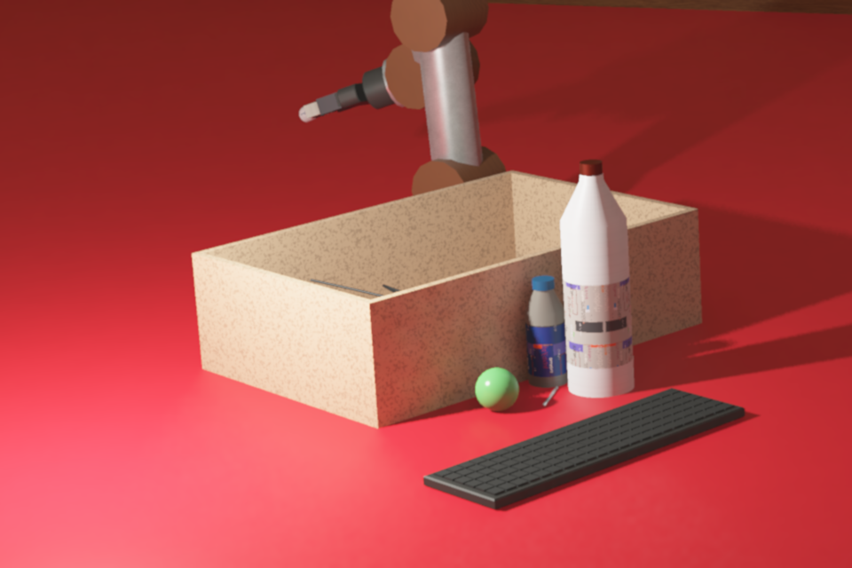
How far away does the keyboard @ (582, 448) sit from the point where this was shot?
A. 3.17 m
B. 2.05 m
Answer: A.
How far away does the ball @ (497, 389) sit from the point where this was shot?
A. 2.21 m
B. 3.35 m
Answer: B.
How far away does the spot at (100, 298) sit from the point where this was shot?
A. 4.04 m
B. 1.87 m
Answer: A.
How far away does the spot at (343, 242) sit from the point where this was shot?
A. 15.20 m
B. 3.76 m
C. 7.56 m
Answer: B.
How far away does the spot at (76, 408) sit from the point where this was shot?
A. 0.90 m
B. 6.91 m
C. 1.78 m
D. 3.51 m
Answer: D.
